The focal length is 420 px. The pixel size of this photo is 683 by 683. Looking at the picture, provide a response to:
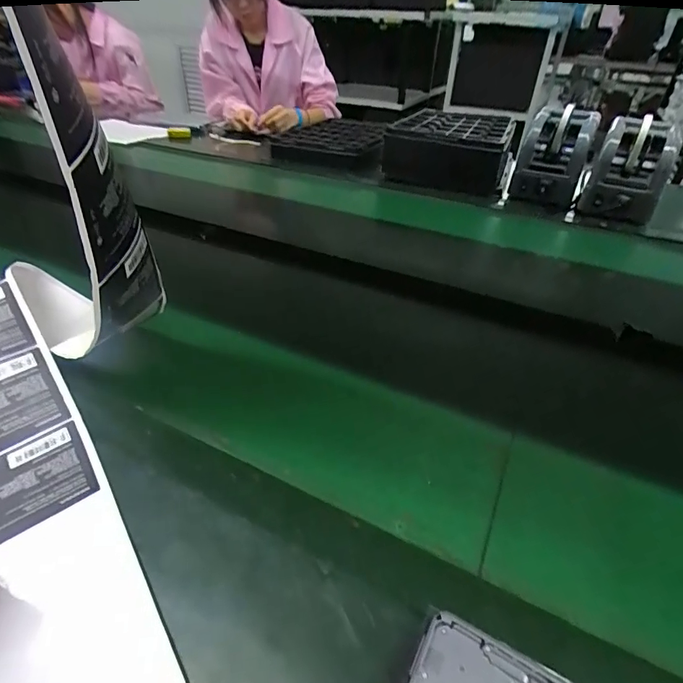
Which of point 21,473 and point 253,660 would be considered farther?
point 21,473

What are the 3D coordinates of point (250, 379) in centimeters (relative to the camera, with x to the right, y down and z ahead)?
(-9.1, 3.8, 42.6)

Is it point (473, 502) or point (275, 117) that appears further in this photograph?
point (275, 117)

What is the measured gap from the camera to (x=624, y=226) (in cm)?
74.3

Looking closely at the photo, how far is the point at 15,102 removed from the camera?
4.824ft

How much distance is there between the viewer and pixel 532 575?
275 millimetres

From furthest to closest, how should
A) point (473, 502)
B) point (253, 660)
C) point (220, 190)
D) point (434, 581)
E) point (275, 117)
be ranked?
point (275, 117)
point (220, 190)
point (473, 502)
point (434, 581)
point (253, 660)

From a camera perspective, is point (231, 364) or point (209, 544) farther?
point (231, 364)

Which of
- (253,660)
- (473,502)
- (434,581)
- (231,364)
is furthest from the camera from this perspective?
(231,364)

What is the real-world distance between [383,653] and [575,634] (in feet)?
0.365

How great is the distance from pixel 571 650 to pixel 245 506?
21.3cm

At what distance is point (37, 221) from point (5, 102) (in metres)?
0.972

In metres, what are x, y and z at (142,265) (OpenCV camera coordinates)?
(-0.155, -0.059, 0.330)

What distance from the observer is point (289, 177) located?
0.950 meters

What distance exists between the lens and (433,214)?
2.760 feet

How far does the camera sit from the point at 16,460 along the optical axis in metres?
0.330

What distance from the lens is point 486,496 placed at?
0.317m

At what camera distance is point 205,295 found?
34.53 inches

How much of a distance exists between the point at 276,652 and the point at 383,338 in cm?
40.3

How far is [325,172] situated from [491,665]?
3.087 feet

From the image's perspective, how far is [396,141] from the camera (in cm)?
83.1

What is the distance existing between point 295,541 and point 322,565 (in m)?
0.023

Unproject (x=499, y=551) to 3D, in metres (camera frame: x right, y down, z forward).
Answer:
(0.106, 0.141, 0.284)
